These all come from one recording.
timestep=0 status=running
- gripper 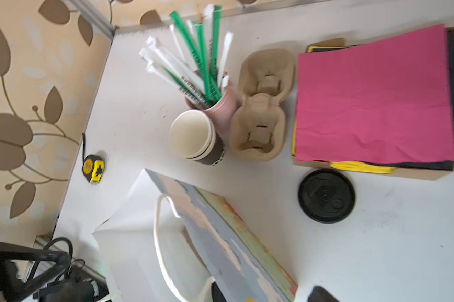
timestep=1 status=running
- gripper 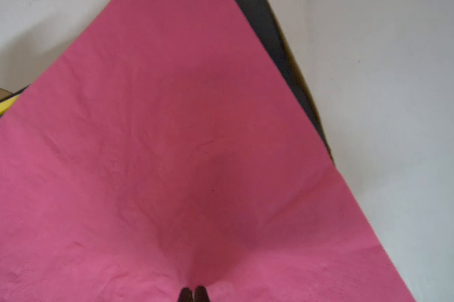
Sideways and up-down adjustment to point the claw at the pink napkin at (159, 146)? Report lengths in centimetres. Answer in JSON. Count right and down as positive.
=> {"right_cm": -1.6, "down_cm": -4.2}
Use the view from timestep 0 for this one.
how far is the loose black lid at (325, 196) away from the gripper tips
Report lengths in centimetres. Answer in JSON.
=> {"answer_cm": 37.5}
